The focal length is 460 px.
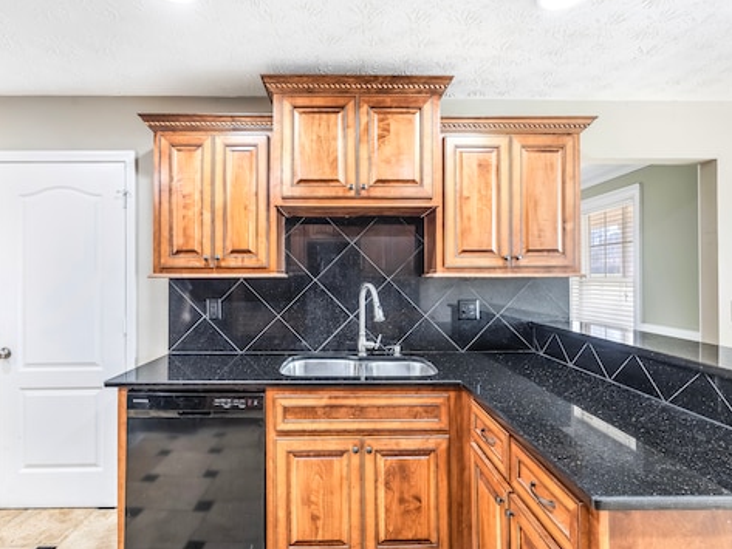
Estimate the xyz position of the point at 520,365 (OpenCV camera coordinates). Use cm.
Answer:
(77, 46, 237)

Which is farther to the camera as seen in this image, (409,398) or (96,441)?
(96,441)

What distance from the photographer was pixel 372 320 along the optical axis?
8.86 ft

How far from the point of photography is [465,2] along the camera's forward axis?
1801 millimetres

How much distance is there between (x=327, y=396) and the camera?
1.98 metres

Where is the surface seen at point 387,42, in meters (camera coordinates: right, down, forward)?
(0.09, -1.05, 2.08)

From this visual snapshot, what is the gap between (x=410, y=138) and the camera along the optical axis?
228 centimetres

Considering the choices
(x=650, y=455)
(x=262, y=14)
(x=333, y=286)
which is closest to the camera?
(x=650, y=455)

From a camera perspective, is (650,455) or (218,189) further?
(218,189)

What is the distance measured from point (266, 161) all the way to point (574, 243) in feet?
5.33

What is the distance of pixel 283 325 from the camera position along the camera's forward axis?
2.66 m

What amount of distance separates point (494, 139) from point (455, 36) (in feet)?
1.82

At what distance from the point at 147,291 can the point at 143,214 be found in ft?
1.48

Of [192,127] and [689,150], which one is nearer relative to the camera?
[192,127]

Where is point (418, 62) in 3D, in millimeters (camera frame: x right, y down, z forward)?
(256, -1052, 2283)

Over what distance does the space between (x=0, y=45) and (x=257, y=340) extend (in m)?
1.89

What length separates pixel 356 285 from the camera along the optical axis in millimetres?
2693

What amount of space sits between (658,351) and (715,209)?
1587 mm

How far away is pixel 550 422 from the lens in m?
1.48

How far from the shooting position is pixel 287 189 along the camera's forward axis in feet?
7.34

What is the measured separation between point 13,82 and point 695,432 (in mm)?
3399

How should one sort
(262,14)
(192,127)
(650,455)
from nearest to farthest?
(650,455), (262,14), (192,127)

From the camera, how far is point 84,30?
192 centimetres
